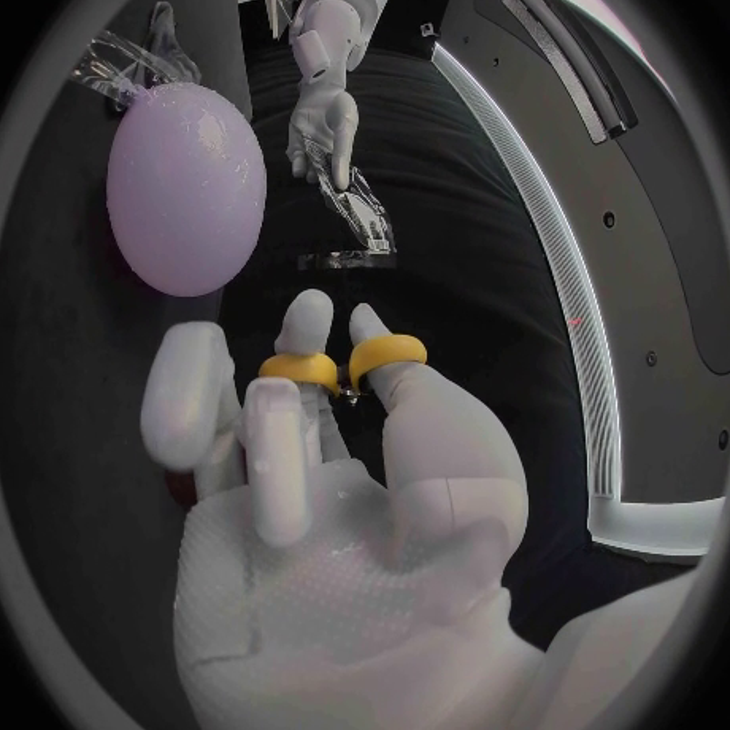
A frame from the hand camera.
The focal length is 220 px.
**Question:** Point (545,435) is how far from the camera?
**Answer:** 82.0 cm

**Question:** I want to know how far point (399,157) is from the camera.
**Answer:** 95.1 cm

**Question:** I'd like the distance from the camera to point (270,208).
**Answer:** 77.3 cm

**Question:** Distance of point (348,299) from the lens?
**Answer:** 74.5 cm

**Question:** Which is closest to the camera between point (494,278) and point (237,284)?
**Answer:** Point (237,284)

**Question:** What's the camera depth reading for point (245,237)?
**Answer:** 16.6 cm

